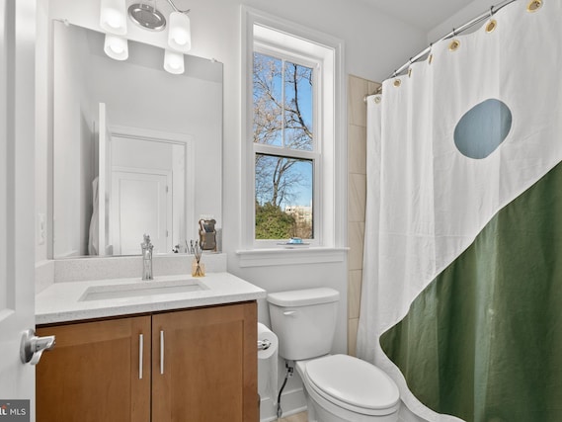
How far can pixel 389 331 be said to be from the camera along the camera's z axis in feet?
5.81

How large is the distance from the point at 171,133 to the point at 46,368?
3.59 feet

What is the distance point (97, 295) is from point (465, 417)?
1746mm

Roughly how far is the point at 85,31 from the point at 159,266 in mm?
1144

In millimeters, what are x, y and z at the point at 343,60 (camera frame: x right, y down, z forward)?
(401, -970, 1939)

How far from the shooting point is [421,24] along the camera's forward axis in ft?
7.28

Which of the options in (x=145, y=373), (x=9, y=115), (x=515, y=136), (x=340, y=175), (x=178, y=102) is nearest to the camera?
(x=9, y=115)

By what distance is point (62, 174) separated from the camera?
4.32 ft

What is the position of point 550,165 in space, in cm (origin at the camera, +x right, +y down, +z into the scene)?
(104, -17, 116)

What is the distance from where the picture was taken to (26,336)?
0.61 meters

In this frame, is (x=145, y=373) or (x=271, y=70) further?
(x=271, y=70)

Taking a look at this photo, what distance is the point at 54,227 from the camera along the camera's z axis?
1287 mm

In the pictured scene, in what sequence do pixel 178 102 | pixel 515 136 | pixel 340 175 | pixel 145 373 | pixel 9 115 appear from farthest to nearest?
pixel 340 175 > pixel 178 102 > pixel 515 136 > pixel 145 373 > pixel 9 115

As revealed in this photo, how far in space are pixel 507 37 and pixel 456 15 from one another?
1047mm

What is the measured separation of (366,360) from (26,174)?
6.36ft

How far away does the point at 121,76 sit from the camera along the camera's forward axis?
4.70 feet

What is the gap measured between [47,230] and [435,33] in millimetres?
2748

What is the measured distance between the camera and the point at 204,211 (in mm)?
1587

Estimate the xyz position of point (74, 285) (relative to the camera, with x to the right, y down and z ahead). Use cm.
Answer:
(-87, 31, 125)

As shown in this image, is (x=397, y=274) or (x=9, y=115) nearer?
(x=9, y=115)

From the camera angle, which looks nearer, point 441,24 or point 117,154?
point 117,154

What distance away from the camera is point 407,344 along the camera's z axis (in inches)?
65.0

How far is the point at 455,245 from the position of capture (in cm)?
147
